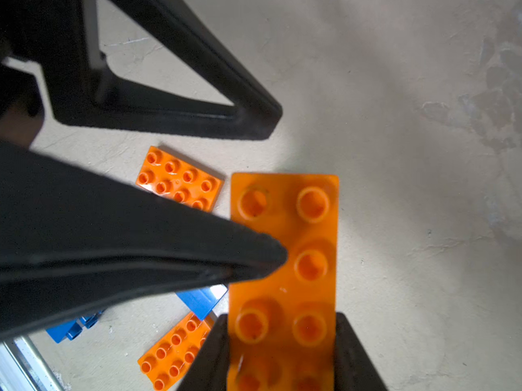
The long orange brick at (284, 295) relative to the end effector axis, up/down, as seen from the wrist camera, in mm? No need to be exact. Spell it out. -> Twenty-one millimetres up.
Where is the long orange brick at (284, 295) left-right relative to the gripper fingers, and how far, in mm? No need to be exact. Spell it out. -> One millimetre right.
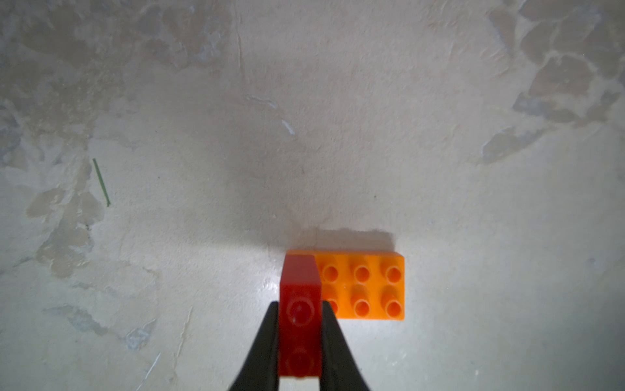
Where is the orange brick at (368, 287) left-right relative to the gripper fingers, and how far, in mm? No need to be exact. Spell it out. -> Thirty-six millimetres right.
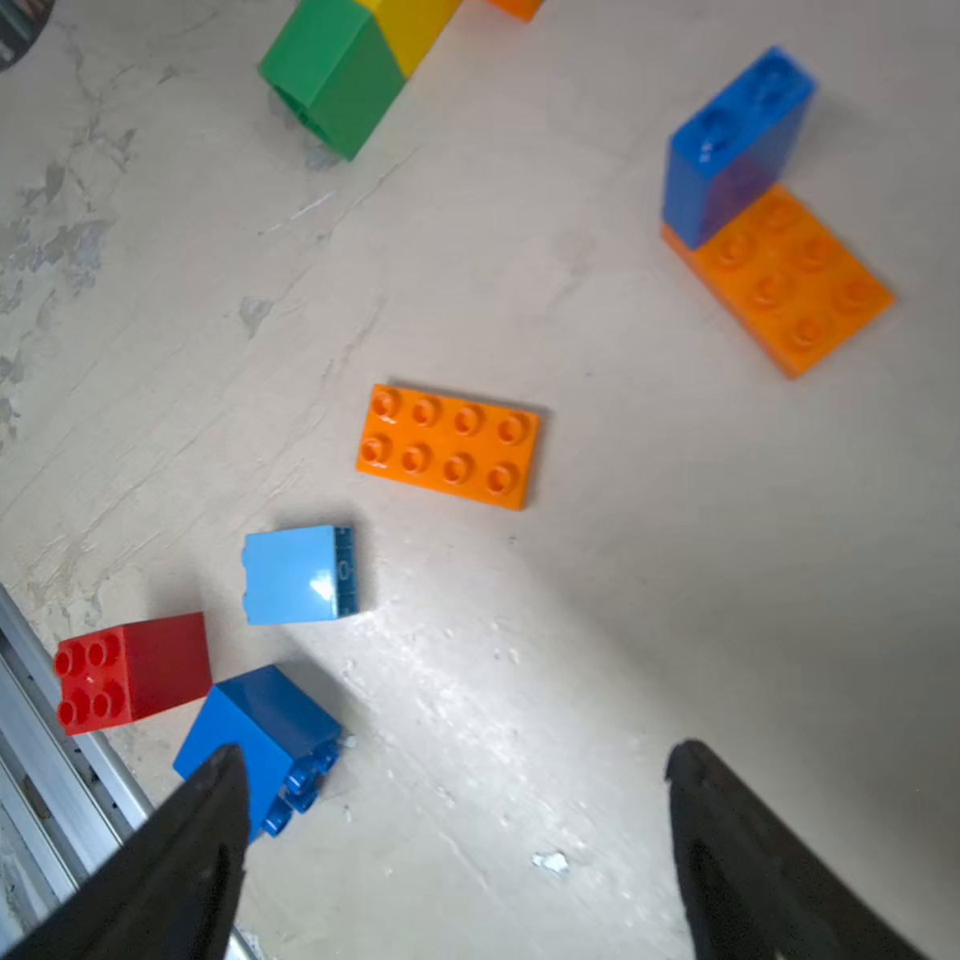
Where is the light blue brick at (294, 573) left-right relative to the gripper fingers, and how far, in mm? No need to be exact. Spell it out. -> Sixty-one millimetres left.
